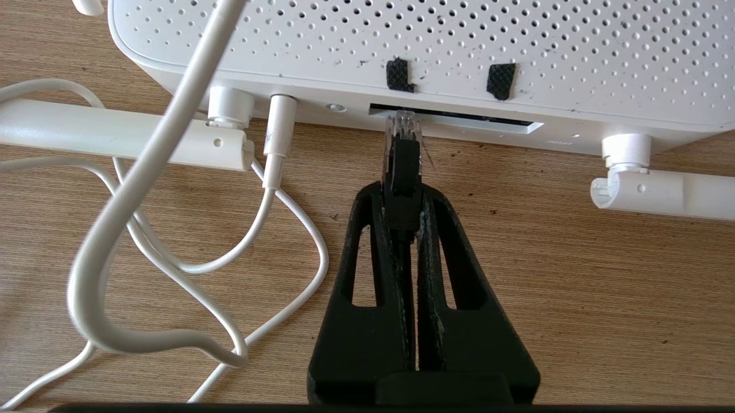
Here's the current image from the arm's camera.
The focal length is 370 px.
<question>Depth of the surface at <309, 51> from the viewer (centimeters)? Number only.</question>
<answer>13</answer>
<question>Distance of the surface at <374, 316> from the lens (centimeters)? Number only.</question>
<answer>8</answer>
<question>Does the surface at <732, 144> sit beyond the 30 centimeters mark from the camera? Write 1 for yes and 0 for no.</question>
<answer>0</answer>
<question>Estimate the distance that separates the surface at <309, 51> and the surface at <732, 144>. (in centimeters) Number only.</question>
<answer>19</answer>
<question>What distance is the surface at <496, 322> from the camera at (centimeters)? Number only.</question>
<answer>8</answer>
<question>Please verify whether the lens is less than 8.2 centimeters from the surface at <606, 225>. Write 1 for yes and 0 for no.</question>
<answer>0</answer>
